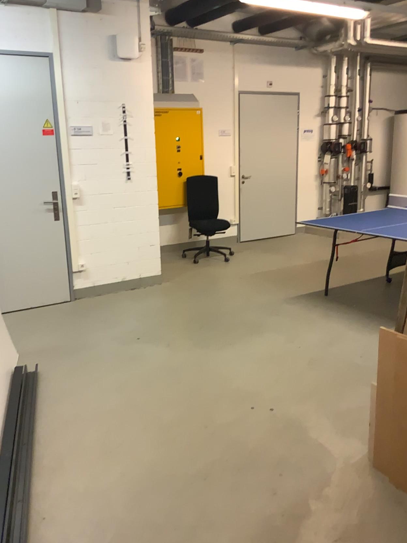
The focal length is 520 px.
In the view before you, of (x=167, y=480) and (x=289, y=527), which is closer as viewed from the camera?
(x=289, y=527)

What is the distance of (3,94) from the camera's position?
4540 mm

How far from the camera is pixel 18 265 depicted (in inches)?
193

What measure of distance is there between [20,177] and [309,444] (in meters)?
3.49

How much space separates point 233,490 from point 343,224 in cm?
313

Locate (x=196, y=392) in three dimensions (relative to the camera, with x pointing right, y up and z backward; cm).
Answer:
(-4, -76, -327)

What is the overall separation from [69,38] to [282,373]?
3.61m

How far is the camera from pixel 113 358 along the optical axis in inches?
150

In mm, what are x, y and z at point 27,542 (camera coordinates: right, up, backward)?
(-692, -1066, -2073)

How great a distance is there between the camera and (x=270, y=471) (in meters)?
2.48

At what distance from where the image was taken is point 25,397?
3.19 meters

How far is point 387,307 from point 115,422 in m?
2.84

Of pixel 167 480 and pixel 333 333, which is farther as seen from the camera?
pixel 333 333

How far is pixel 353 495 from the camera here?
230 cm

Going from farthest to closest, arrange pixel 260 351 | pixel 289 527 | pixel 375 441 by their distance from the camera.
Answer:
pixel 260 351 > pixel 375 441 > pixel 289 527

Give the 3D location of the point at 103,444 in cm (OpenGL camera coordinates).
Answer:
(-52, -90, -274)

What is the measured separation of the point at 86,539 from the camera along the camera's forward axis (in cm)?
207

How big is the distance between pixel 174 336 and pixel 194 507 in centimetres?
205

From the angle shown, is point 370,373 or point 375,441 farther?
point 370,373

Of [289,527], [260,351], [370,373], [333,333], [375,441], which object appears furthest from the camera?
[333,333]

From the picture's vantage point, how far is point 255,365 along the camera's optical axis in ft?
11.9

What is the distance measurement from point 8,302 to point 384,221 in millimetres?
3612

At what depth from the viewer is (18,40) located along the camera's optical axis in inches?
178
